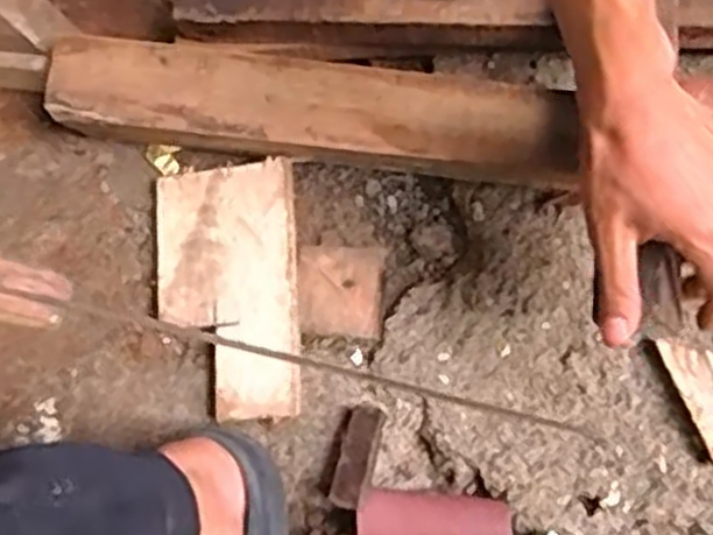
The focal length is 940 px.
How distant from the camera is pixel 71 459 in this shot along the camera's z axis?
19.94 inches

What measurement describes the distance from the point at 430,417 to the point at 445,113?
0.21 meters

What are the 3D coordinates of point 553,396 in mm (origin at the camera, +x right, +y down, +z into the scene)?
(137, 87, 646)

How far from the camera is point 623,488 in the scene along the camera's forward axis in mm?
634

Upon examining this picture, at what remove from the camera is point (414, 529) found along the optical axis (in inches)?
24.68

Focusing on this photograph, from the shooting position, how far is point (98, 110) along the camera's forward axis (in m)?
0.64

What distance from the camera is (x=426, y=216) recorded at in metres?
0.69

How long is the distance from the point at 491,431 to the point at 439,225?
0.494 feet

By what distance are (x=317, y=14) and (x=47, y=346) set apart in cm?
30.2

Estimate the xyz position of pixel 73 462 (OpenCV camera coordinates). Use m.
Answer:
(-0.143, 0.098, 0.506)

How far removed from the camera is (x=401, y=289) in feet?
2.22

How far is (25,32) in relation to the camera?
64.4 centimetres

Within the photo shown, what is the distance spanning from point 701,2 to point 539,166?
0.508 feet

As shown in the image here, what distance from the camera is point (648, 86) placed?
449 mm

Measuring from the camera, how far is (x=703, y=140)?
473 mm

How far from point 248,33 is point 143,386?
0.850ft

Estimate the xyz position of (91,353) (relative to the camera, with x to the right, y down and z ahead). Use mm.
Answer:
(-186, 59, 690)
